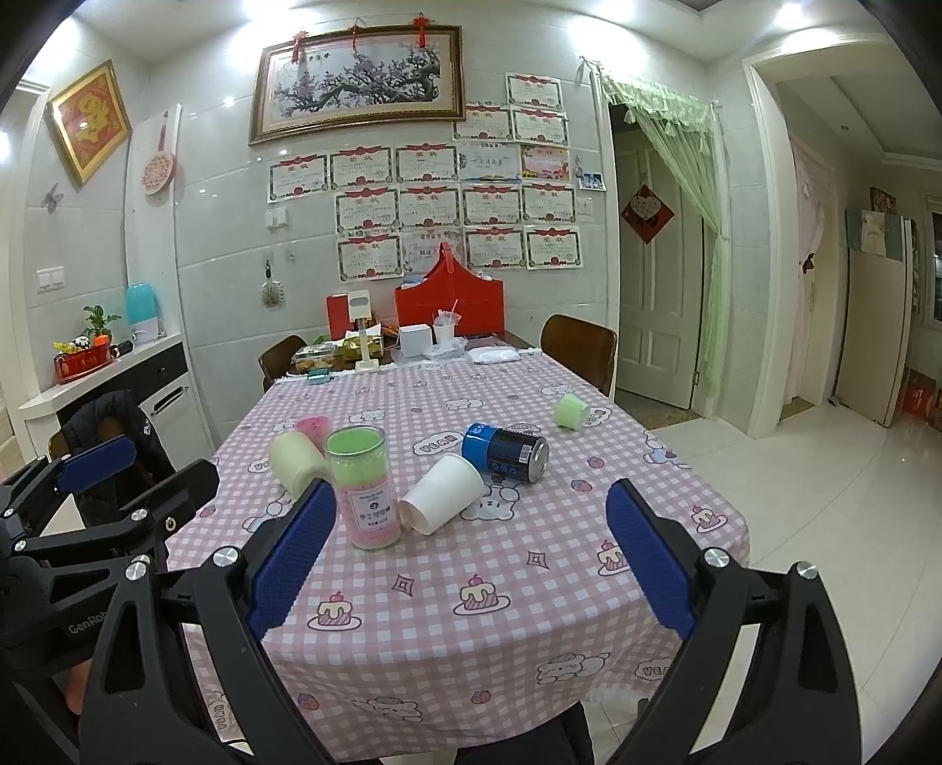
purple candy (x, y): Not in view
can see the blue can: 1
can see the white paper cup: 1
